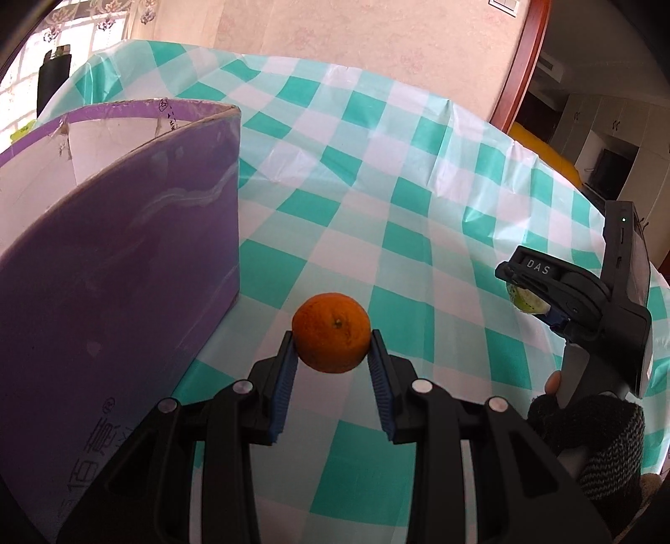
**closest to cam between the small orange at (331, 325) and the purple cardboard box at (119, 239)?**
The purple cardboard box

**Quick check: width of the small orange at (331, 325)? [centimetres]**
3.4 cm

